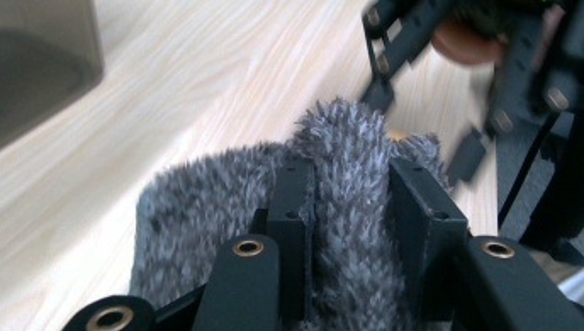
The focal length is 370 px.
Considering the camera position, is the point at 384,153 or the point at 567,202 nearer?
the point at 384,153

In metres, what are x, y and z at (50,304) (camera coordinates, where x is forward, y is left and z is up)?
(0.191, 0.120, -0.069)

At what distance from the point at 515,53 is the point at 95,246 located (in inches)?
9.13

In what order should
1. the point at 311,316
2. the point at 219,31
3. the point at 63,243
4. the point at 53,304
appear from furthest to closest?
the point at 219,31
the point at 63,243
the point at 53,304
the point at 311,316

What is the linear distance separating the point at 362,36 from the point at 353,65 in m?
0.06

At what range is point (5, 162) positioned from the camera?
9.62 inches

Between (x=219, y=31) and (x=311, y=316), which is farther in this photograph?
(x=219, y=31)

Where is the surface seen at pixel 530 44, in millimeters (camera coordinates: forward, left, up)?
(144, -98, 50)

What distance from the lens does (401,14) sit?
16.7 centimetres

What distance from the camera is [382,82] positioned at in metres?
0.16

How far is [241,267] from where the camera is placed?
0.07 m

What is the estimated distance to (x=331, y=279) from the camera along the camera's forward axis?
88 mm

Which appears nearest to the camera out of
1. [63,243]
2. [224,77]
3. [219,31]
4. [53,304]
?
[53,304]

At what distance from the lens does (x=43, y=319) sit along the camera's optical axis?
0.19m

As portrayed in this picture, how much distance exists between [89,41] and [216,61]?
3.98 inches

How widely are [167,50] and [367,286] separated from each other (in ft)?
1.04

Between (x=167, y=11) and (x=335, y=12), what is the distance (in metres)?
0.18

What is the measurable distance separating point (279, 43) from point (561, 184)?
36.7 cm

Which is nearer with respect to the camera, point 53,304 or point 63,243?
point 53,304

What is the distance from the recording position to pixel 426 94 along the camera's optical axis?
1.121 ft

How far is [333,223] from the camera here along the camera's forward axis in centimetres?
9.1

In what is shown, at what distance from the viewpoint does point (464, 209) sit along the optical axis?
0.26 meters

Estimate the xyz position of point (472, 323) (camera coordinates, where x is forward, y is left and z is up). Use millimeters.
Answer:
(65, -33, -29)
